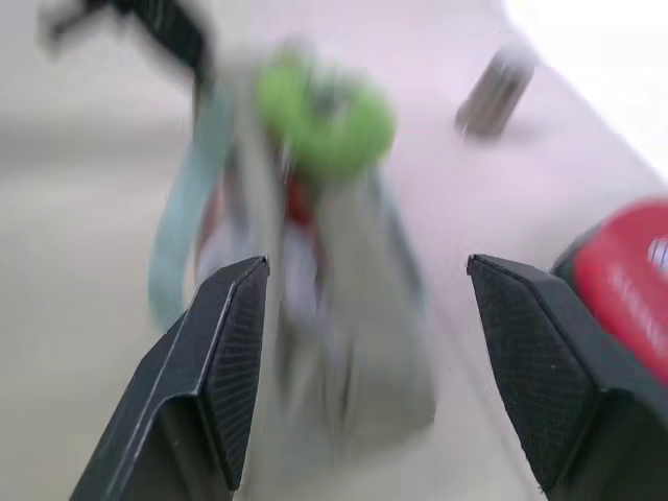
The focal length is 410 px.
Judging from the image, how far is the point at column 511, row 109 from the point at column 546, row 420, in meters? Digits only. 0.49
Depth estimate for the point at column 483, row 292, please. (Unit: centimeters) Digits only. 10
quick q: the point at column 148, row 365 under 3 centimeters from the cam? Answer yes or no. No
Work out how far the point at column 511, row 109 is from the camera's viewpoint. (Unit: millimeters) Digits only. 482
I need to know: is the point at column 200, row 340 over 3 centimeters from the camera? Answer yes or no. Yes
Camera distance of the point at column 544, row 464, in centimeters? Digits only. 7
